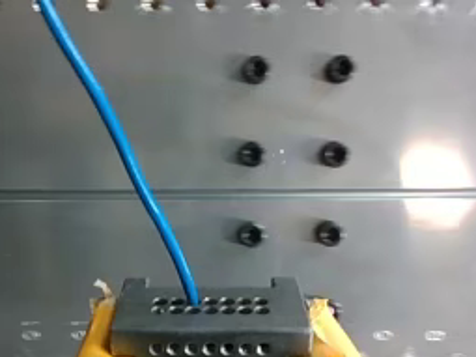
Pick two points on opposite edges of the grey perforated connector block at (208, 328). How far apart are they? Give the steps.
Real span ≈ 4.0 cm
Edge pixels: (112, 328), (308, 328)
Apparent span = 308 - 112 = 196 px
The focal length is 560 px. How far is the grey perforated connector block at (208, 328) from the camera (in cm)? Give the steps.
Distance = focal length × real span / apparent span = 560 × 4.0 / 196 = 11.4 cm
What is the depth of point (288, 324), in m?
0.11
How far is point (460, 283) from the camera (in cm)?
21.7
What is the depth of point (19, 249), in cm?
22.1
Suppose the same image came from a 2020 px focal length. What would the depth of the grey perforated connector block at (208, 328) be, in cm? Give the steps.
Distance = focal length × real span / apparent span = 2020 × 4.0 / 196 = 41.2 cm
